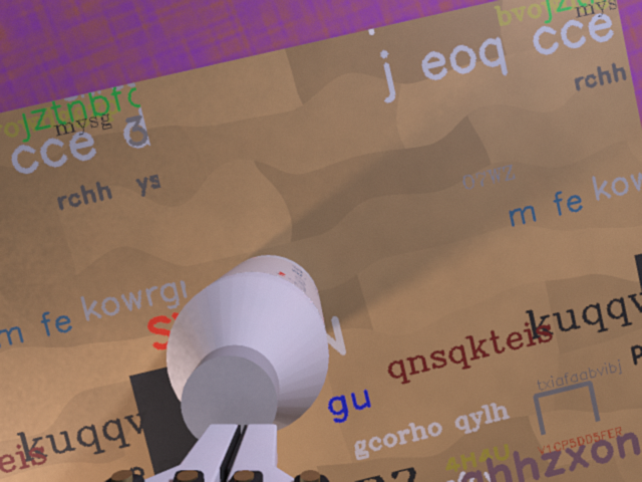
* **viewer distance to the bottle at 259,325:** 7.2 inches
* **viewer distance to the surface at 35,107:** 12.4 inches
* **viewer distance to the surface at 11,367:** 12.6 inches
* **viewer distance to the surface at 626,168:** 12.9 inches
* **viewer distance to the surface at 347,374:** 12.9 inches
